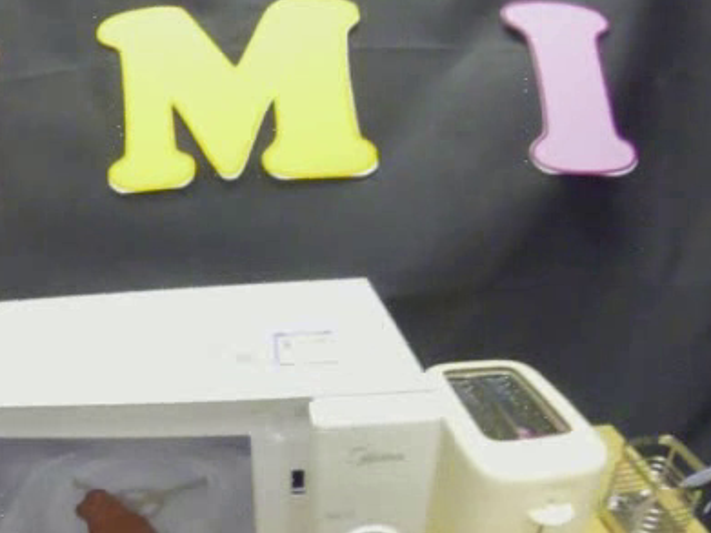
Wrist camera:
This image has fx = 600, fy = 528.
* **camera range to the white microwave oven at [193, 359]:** 39.4 centimeters
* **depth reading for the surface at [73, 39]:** 69.4 centimeters
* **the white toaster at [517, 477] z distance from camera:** 39.5 centimeters
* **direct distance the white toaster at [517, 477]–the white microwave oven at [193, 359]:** 25.8 centimeters
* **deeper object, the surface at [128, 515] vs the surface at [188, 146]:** the surface at [188, 146]
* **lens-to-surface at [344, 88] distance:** 76.2 centimeters
